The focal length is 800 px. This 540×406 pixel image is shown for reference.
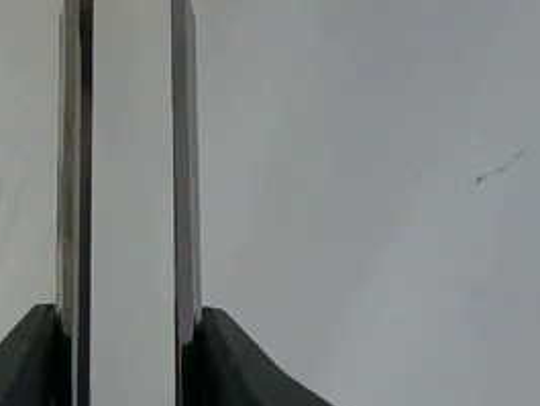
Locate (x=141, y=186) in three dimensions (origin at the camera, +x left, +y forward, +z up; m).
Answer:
(0.048, 0.297, 0.006)

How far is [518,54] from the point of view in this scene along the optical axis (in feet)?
1.093

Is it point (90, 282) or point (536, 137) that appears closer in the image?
point (90, 282)

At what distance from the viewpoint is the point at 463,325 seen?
0.381 m

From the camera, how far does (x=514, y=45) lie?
0.331 metres

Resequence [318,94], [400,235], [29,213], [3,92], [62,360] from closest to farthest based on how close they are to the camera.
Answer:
1. [62,360]
2. [3,92]
3. [29,213]
4. [318,94]
5. [400,235]

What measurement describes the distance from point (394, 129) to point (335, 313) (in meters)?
0.083

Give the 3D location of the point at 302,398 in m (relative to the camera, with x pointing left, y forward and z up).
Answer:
(-0.004, 0.100, -0.024)

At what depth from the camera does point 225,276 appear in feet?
1.066

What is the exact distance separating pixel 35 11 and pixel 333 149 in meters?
0.127

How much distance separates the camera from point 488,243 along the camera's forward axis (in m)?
0.367

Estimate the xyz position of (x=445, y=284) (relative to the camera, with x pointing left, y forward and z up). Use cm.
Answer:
(-7.5, 36.7, -3.6)

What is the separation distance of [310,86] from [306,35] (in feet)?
0.064

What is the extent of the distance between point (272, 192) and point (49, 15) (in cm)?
11.0

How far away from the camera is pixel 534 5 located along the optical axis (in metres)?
0.327

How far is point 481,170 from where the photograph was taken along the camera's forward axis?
1.146 ft

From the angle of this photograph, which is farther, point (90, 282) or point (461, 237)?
point (461, 237)

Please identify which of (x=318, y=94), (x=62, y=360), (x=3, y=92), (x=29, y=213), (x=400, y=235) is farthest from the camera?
(x=400, y=235)

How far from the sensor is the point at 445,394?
0.395 metres

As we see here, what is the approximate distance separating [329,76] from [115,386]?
152mm

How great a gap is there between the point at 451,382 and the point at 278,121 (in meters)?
0.165

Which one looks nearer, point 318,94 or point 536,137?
point 318,94

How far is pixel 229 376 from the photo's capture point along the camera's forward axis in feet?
0.353
